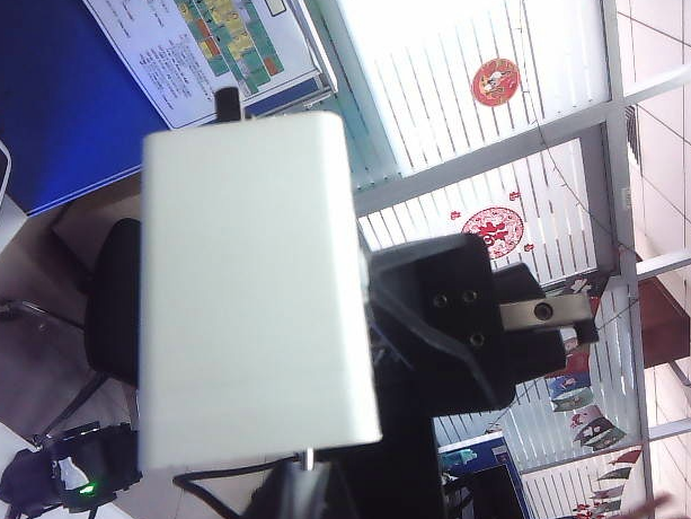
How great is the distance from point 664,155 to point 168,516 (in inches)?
124.51

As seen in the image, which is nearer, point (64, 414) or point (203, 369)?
point (203, 369)

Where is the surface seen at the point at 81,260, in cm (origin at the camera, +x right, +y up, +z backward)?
(-87.7, -0.2, -173.4)

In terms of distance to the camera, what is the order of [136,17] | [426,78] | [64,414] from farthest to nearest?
1. [426,78]
2. [64,414]
3. [136,17]

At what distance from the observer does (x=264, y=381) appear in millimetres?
82

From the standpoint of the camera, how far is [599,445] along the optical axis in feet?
9.570

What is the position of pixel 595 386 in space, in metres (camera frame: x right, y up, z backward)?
(1.314, -0.666, -2.667)

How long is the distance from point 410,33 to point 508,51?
0.352m

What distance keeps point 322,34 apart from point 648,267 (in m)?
1.784

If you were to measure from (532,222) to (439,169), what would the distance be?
0.508 meters

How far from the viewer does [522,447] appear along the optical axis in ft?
9.590

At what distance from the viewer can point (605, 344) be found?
8.230ft

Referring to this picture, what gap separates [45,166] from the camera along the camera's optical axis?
0.659 m

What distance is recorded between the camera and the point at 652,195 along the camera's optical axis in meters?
3.283

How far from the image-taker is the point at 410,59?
1776 mm

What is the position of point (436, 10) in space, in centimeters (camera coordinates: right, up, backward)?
(30.0, 81.7, -169.3)

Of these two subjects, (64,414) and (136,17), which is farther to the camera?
(64,414)

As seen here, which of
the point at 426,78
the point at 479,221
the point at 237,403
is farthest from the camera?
the point at 479,221

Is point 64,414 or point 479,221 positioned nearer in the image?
point 64,414

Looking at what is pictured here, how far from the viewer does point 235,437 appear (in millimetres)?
79

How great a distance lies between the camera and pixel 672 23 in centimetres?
259.5

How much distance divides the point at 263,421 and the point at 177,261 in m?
0.031

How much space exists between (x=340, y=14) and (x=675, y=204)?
8.013 ft
